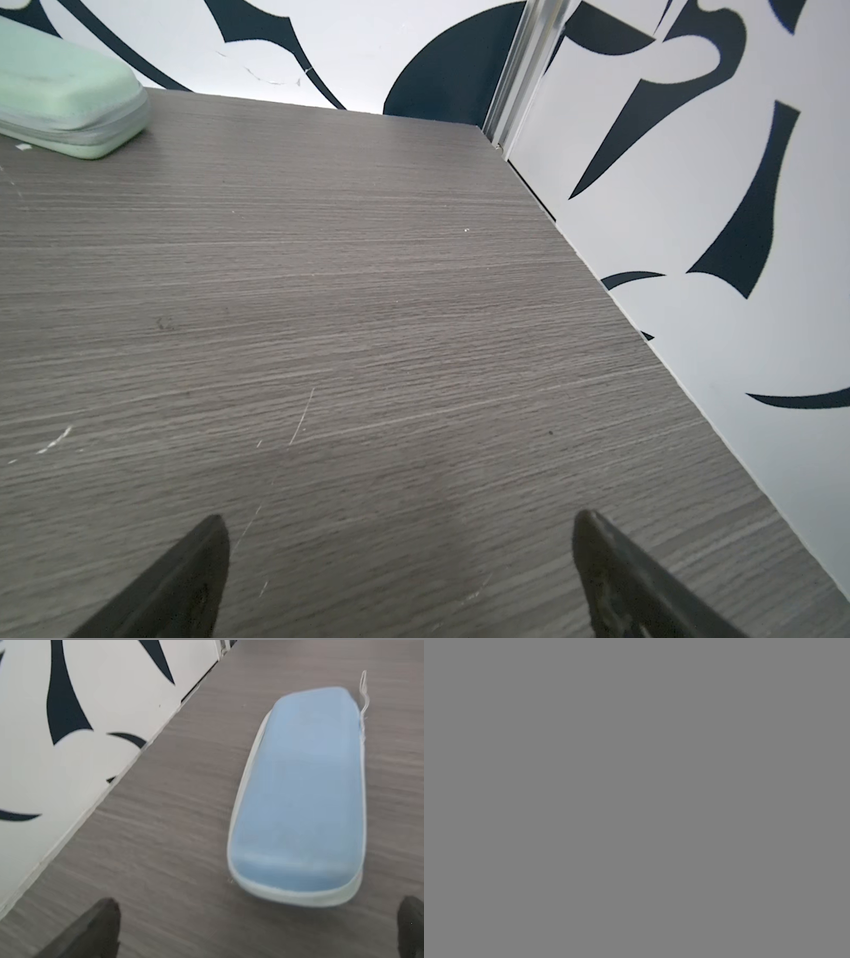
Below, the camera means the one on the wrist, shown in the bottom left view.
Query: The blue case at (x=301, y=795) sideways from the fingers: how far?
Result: right 3.3 centimetres
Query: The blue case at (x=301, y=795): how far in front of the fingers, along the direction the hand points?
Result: 8.4 centimetres
